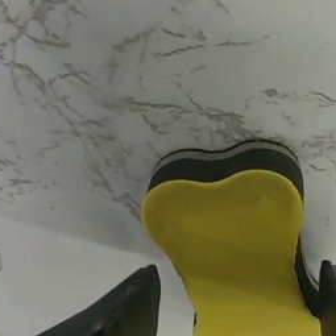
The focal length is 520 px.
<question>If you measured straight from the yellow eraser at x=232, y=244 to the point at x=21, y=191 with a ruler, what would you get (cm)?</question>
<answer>About 6.3cm apart.</answer>
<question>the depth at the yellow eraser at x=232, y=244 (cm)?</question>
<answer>12.9cm or so.</answer>
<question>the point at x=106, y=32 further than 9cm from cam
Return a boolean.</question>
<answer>True</answer>
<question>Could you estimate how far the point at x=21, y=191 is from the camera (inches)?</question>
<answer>Around 6.0in.</answer>
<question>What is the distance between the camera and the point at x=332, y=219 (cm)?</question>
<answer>Roughly 14.1cm from the viewpoint.</answer>
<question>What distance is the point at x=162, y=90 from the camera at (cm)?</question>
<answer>Roughly 12.7cm.</answer>
